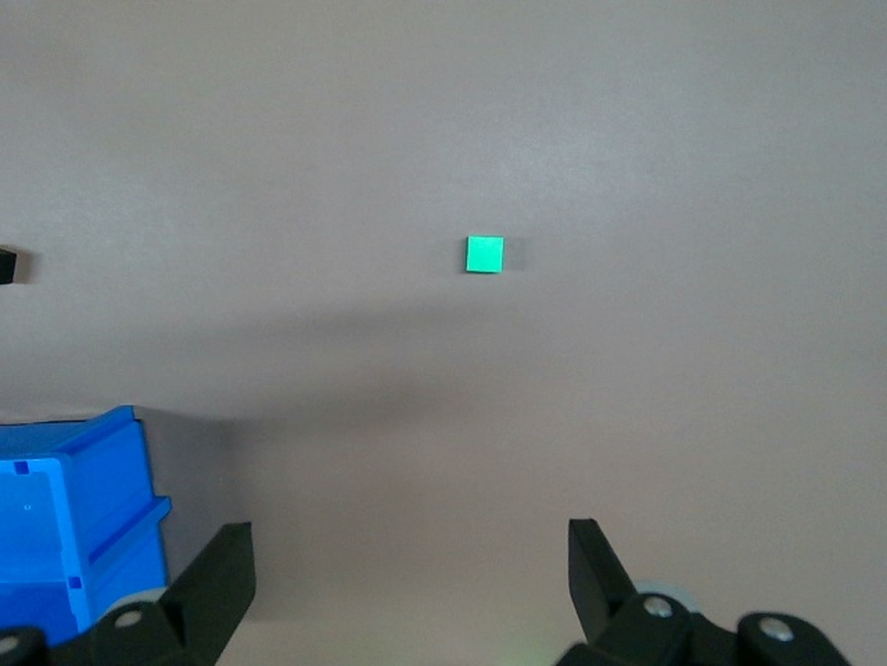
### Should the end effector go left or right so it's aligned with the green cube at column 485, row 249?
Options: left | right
right

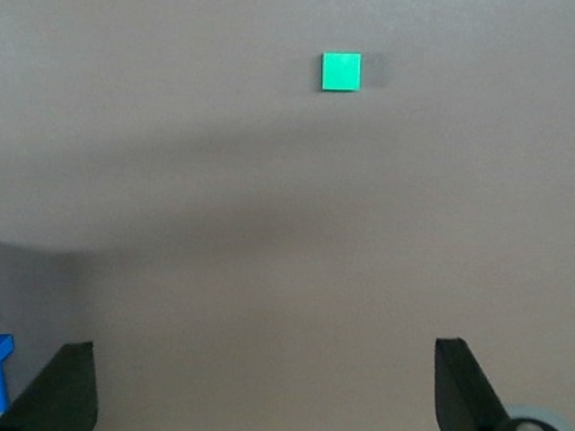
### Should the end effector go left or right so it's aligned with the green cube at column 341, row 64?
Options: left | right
right

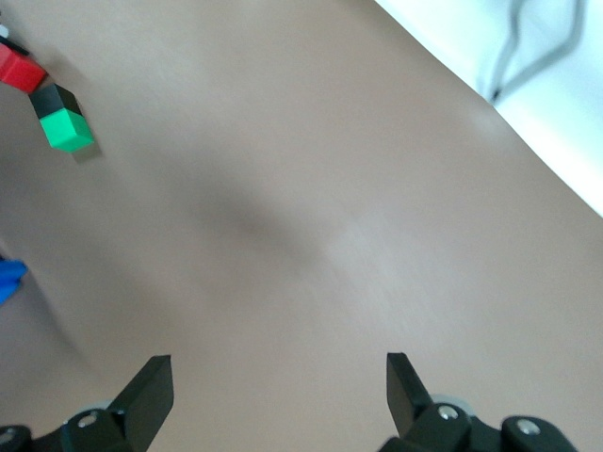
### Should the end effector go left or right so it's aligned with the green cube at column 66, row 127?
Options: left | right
left

